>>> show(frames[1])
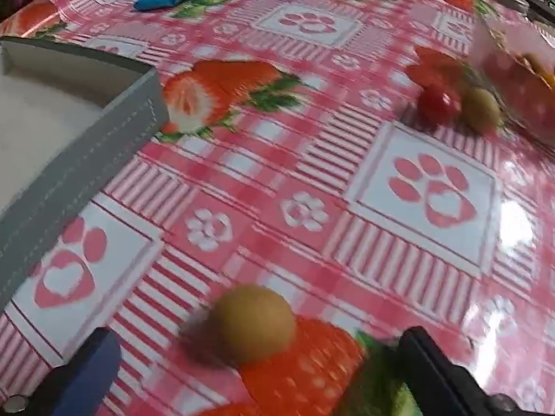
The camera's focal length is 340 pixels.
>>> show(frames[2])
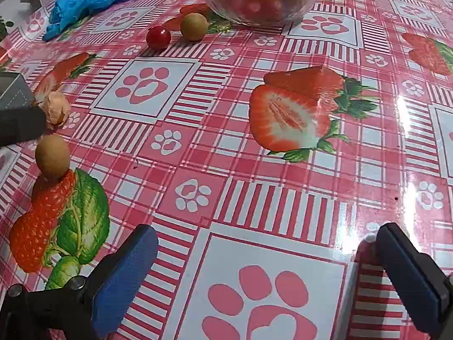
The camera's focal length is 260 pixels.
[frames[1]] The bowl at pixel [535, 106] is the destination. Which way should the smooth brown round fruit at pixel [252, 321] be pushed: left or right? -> Right.
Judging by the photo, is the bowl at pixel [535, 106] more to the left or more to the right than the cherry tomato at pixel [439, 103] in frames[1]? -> Right.
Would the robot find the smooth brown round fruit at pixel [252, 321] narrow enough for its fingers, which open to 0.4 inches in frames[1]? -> No.
